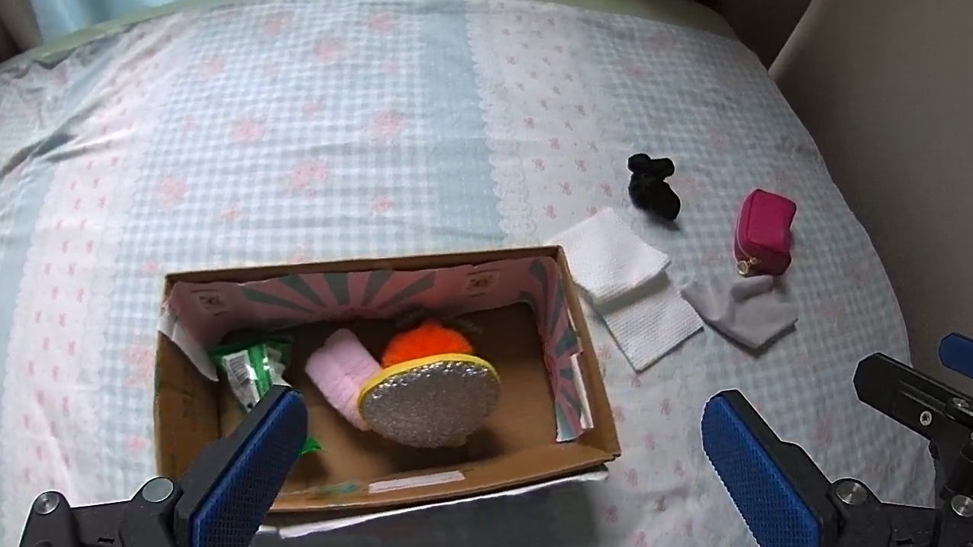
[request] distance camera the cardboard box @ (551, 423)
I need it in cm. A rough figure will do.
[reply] 39
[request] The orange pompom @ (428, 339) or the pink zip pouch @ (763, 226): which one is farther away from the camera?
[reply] pink zip pouch
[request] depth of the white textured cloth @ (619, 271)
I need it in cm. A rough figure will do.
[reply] 46
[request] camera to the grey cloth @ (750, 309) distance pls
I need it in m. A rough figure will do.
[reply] 0.46
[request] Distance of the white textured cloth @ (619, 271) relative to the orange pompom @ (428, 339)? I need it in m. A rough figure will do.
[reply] 0.21
